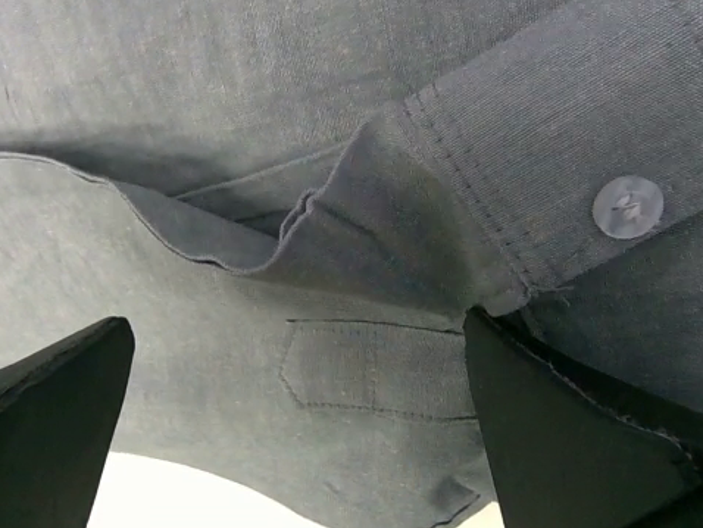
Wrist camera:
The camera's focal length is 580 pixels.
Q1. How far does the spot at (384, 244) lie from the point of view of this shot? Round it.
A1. 13 centimeters.

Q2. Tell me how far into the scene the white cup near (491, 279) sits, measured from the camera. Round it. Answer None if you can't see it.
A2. None

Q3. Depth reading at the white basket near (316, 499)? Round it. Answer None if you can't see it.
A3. None

